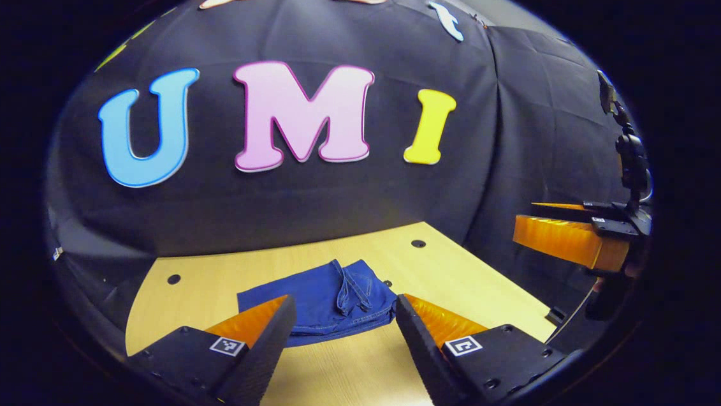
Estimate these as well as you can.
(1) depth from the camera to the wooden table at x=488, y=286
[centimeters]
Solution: The wooden table at x=488, y=286 sits about 48.9 centimeters away.
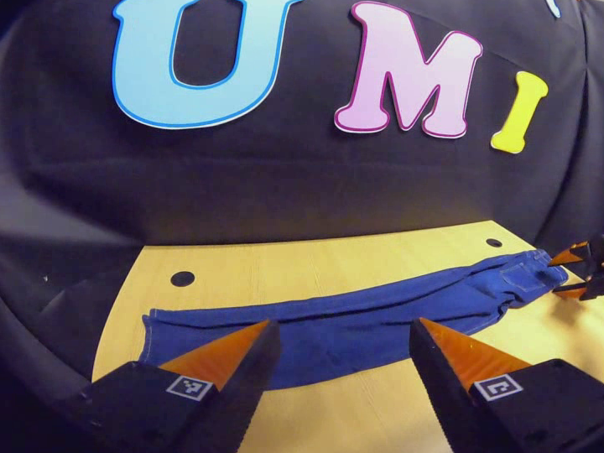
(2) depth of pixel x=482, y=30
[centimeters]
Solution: Pixel x=482, y=30 sits about 33.8 centimeters away.
